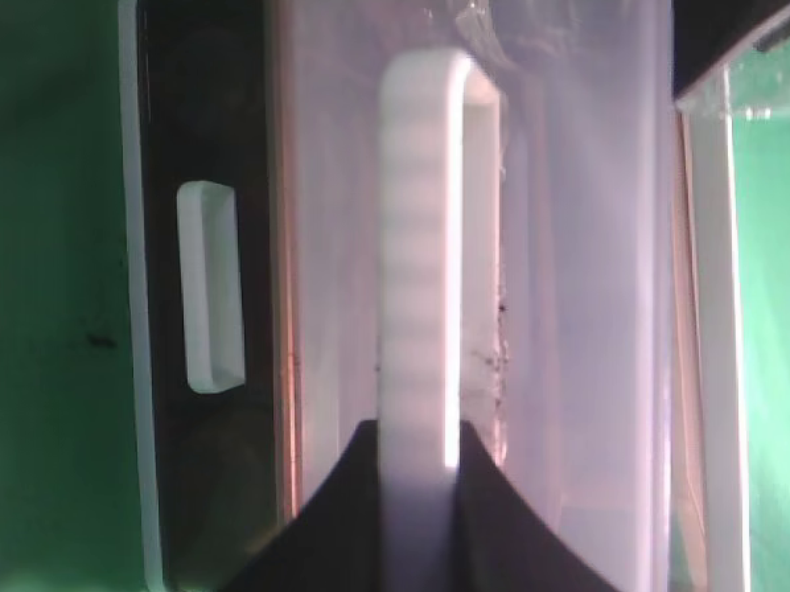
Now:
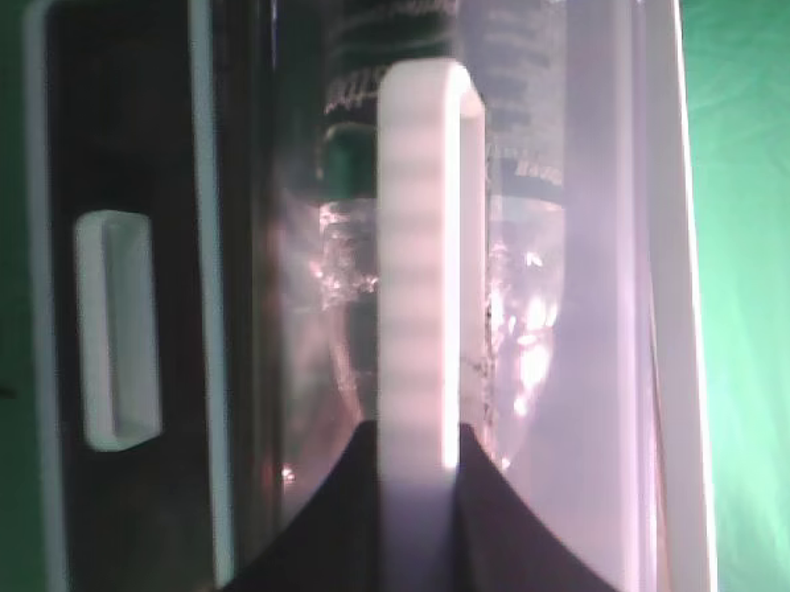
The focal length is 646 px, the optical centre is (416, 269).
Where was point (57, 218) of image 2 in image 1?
[155, 188]
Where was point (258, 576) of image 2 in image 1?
on the gripper
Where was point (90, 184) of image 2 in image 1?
[185, 158]
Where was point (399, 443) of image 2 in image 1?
moved
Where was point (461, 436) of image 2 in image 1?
on the gripper
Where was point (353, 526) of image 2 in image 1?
on the gripper
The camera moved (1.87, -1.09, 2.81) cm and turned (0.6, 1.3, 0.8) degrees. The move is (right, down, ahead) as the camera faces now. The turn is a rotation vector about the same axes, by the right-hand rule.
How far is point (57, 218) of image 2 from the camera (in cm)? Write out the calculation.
Same point in image 1: (155, 188)
Lens distortion: small
Without the rotation = (155, 188) rotated by (-0.6, -1.3, -0.8) degrees = (137, 198)
Disparity in x = 137 - 57 = 80 px
Pixels from centre = 137 - 416 = -279 px
Depth = (focal length * move right - pixels from centre * move ahead) / disparity = (646 * 1.87 - (-279) * 2.81) / 80 = (1208.02 - (-783.99)) / 80 = 1992.01 / 80 = 24.9 cm
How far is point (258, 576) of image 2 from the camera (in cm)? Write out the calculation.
Same point in image 1: it moves with the camera, so can't triangulate
Depth by eye: about 6.8 cm
